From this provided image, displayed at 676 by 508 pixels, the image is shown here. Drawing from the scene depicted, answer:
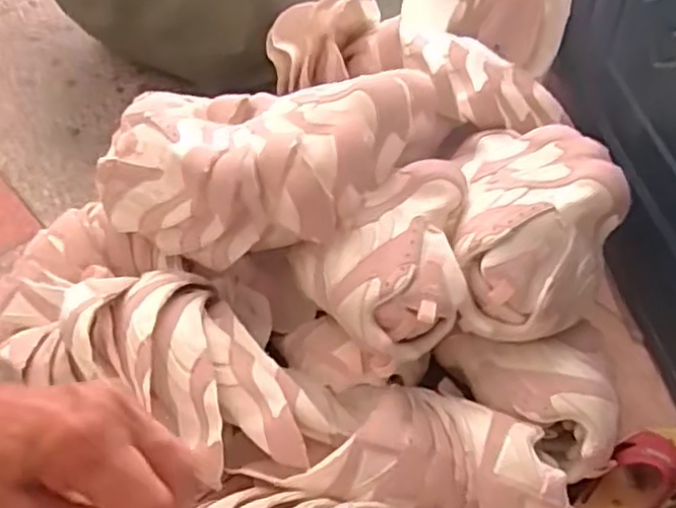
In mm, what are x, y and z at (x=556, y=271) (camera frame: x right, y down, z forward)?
(224, 18, 734)

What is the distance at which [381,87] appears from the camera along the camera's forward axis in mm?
772

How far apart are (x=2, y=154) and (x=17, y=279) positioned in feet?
1.411

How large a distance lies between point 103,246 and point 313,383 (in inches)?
13.00

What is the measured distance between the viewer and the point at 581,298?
0.759 m

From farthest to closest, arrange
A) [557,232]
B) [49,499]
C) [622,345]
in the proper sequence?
[622,345] > [557,232] > [49,499]

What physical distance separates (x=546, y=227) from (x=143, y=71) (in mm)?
884

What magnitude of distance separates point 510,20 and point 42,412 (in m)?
0.986

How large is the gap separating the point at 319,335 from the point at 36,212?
22.60 inches

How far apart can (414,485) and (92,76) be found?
1.031 meters

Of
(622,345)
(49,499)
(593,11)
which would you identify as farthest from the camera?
(593,11)

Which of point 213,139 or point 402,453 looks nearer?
point 402,453

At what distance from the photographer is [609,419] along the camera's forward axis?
29.00 inches

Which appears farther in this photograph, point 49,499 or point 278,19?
point 278,19

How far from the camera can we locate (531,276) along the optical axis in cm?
72.9

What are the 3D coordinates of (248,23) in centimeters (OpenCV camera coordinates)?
(-13.0, -33.3, 104.7)

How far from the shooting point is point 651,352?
3.057 ft

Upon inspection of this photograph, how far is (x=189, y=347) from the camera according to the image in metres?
0.750

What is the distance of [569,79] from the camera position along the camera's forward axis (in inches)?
43.45

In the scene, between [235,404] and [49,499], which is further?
[235,404]

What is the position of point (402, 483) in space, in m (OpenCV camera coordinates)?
(0.064, 0.227, 0.701)

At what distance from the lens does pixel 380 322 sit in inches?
28.87

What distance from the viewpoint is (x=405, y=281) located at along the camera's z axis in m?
0.716
